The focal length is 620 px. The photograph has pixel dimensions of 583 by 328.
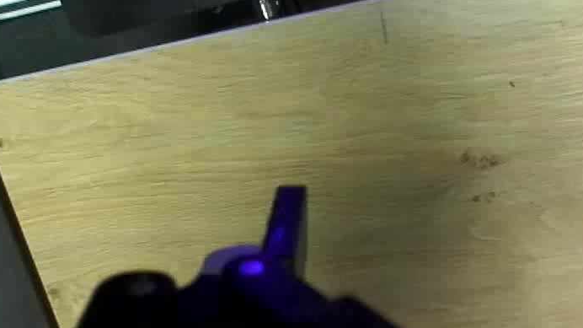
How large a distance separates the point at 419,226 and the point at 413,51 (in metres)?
0.122

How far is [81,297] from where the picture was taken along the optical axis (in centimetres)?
49.5

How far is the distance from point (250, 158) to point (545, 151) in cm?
20.1

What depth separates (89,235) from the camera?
0.477 m

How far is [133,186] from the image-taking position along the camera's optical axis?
0.459 m

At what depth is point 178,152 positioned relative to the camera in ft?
1.460

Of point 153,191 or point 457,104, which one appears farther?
point 153,191

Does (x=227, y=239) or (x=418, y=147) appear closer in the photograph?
(x=418, y=147)

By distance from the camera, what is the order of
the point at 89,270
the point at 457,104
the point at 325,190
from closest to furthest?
the point at 457,104 < the point at 325,190 < the point at 89,270

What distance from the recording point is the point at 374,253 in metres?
0.440

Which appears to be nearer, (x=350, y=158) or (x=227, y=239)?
(x=350, y=158)

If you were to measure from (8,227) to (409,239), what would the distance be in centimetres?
30.3

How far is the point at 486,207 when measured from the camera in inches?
16.40

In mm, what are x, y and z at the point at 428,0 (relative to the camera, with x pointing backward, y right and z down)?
(-386, 87, -104)

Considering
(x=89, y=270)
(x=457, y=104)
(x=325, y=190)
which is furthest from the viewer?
(x=89, y=270)

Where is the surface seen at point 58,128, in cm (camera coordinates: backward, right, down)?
(-45.6, -16.5, -2.5)

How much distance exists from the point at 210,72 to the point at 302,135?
0.076 metres

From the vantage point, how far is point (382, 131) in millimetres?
414

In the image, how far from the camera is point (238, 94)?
0.425 m

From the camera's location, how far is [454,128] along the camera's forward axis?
1.329ft

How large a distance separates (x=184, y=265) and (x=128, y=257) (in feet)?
0.140

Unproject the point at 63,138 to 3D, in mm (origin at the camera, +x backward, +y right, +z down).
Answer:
(-458, -162, -18)
